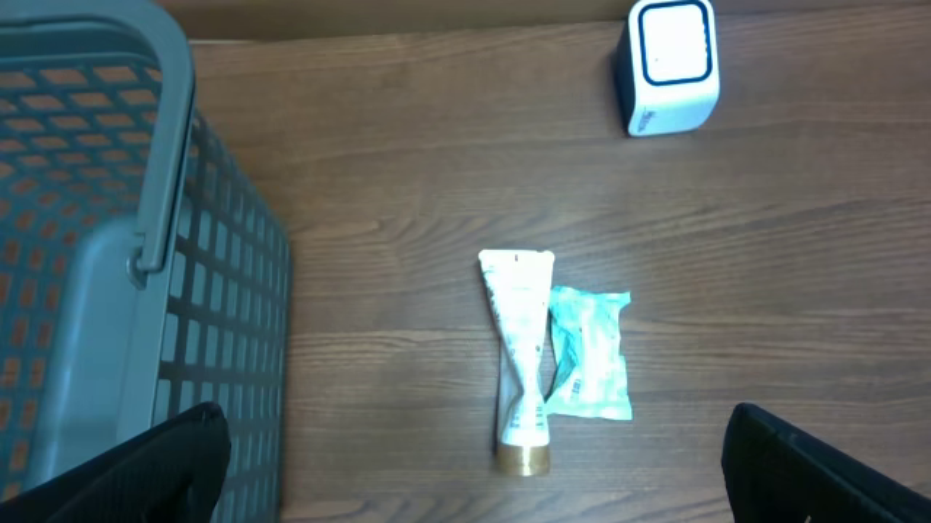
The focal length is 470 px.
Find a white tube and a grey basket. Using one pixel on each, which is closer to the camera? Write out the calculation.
White tube: at (515, 269), depth ≈ 47.2 cm
Grey basket: at (147, 254), depth ≈ 22.7 cm
Comparison: 22.7 < 47.2
Answer: grey basket
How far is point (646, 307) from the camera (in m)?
0.49
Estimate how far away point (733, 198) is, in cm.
51.6
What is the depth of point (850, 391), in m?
0.46
